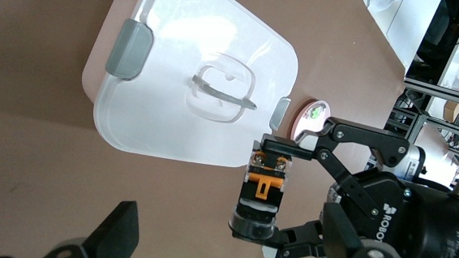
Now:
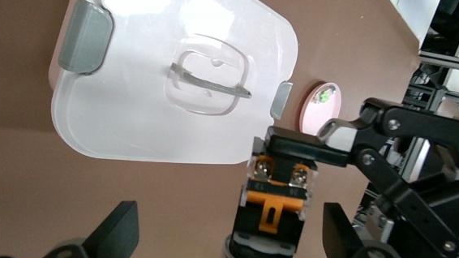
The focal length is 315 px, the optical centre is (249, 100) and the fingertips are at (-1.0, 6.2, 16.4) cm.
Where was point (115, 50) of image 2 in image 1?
[151, 61]
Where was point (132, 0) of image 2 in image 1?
[170, 21]
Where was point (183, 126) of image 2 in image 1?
[197, 129]
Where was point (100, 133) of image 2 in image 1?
[131, 130]
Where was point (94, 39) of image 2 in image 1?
[137, 51]
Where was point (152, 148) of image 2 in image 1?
[170, 146]
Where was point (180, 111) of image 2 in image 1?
[195, 116]
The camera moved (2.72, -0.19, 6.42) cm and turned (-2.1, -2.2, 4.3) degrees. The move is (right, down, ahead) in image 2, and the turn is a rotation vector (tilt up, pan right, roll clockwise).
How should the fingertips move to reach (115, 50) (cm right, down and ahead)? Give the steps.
In image 1: (151, 61)
Lens distortion: small
Without the rotation = (151, 61) rotated by (2.1, 2.2, -4.3) degrees = (161, 57)
Shift in x = 161 − 115 = 46 px
Pixels from centre = 161 − 249 = -88 px
Depth = (focal length × move right − pixels from centre × move ahead) ÷ shift = (315 × 2.72 − (-88) × 6.42) ÷ 46 = (856.8 − (-564.96)) ÷ 46 = 1421.76 ÷ 46 = 30.9 cm
Right of the camera ≈ -13.3 cm
Down from the camera ≈ -4.9 cm
From the fingertips = (right, down, depth) − fingertips = (-13.3, -4.9, 30.9) − (-1.0, 6.2, 16.4) = (-12.3, -11.1, 14.5) cm
Is that point where the fingertips would close? no
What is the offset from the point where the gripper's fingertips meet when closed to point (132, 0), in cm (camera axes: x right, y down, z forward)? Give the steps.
In image 1: (170, 21)
Lens distortion: small
Without the rotation = (170, 21) rotated by (2.1, 2.2, -4.3) degrees = (176, 15)
Shift in x = 176 − 132 = 44 px
Pixels from centre = 176 − 249 = -73 px
Depth = (focal length × move right − pixels from centre × move ahead) ÷ shift = (315 × 2.72 − (-73) × 6.42) ÷ 44 = (856.8 − (-468.66)) ÷ 44 = 1325.46 ÷ 44 = 30.1 cm
Right of the camera = (x − centre x) × depth ÷ focal length = (132 − 249) × 30.1 ÷ 315 = -11.2 cm
Down from the camera = (y − centre y) × depth ÷ focal length = (0 − 100) × 30.1 ÷ 315 = -9.6 cm
From the fingertips = (right, down, depth) − fingertips = (-11.2, -9.6, 30.1) − (-1.0, 6.2, 16.4) = (-10.2, -15.8, 13.7) cm
Is that point where the fingertips would close? no
